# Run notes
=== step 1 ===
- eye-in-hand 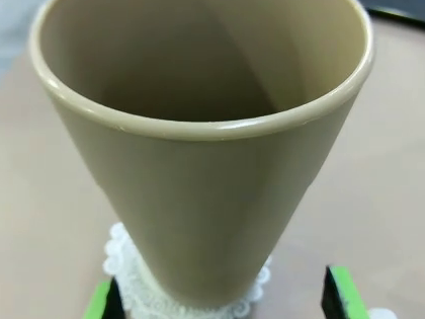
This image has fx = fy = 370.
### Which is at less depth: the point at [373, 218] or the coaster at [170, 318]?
the coaster at [170, 318]

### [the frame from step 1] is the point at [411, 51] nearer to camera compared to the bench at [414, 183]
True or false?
false

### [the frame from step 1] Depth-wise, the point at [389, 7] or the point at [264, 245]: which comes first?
the point at [264, 245]

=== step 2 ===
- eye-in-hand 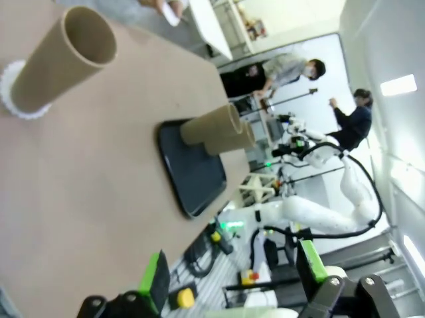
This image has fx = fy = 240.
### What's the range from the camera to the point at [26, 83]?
about 0.225 metres

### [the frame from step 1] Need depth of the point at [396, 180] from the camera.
about 0.247 metres

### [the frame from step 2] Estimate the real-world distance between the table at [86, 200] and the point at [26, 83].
about 0.199 metres

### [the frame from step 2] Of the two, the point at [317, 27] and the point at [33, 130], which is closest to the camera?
the point at [33, 130]

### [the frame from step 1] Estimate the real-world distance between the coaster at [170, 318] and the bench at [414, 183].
about 0.193 metres

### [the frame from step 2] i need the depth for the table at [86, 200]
about 0.344 metres

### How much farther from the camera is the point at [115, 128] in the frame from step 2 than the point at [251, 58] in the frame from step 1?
0.308 metres

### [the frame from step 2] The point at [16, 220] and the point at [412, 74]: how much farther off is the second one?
about 1.538 metres

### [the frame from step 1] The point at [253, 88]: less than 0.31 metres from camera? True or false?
true

